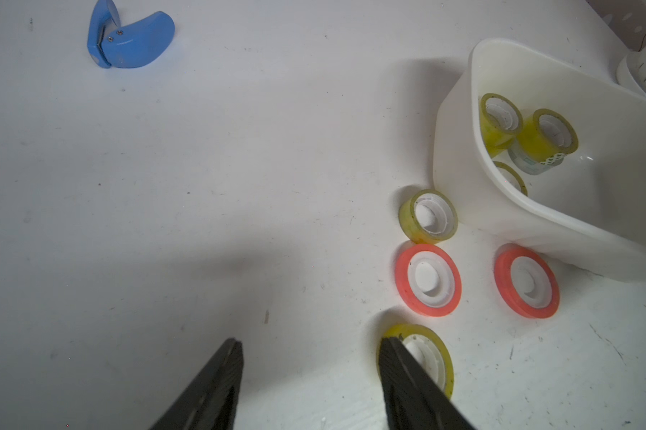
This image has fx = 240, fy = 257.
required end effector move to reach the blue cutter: 0.148 m to the left, 0.110 m up, 0.165 m forward.
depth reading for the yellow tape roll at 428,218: 0.209 m.
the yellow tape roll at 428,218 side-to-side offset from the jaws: 0.100 m to the right.
